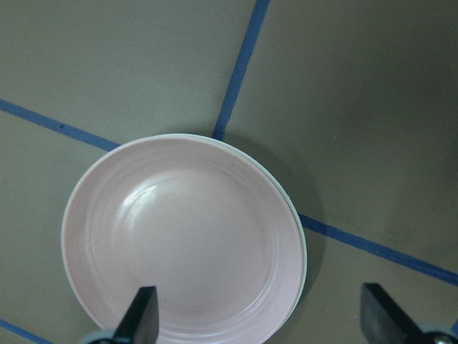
[request] Figure out the distance from the fingertips to the cream plate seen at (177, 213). Use m. Reply in plain English.
[reply] 0.147 m.
